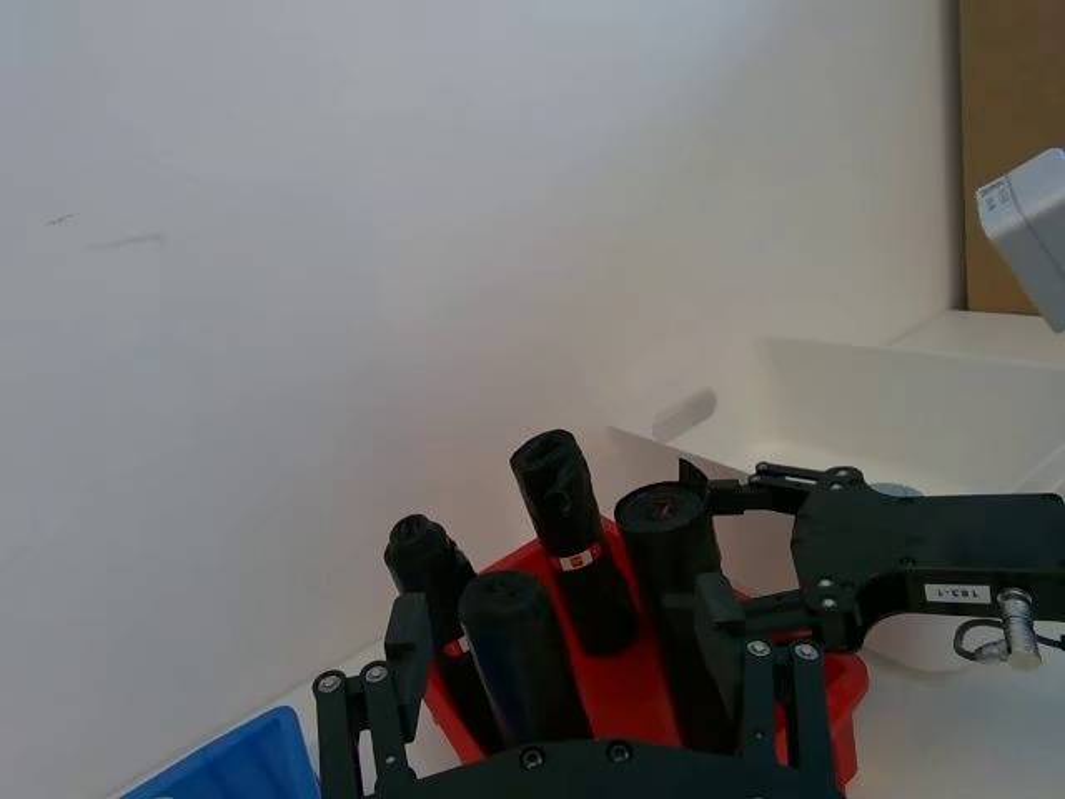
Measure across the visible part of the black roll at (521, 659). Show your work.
True size ≈ 3.9 cm
Edges: (480, 673), (565, 646)
Apparent size = √((565 − 480)² + (673 − 646)²) = 89 px
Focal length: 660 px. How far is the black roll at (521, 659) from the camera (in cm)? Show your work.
Depth = focal length × true size / apparent size = 660 × 3.9 / 89 = 28.9 cm
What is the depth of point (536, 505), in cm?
39.8
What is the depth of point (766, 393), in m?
0.618
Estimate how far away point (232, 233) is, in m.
0.436
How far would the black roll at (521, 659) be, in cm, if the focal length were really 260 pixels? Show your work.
Depth = focal length × true size / apparent size = 260 × 3.9 / 89 = 11.4 cm
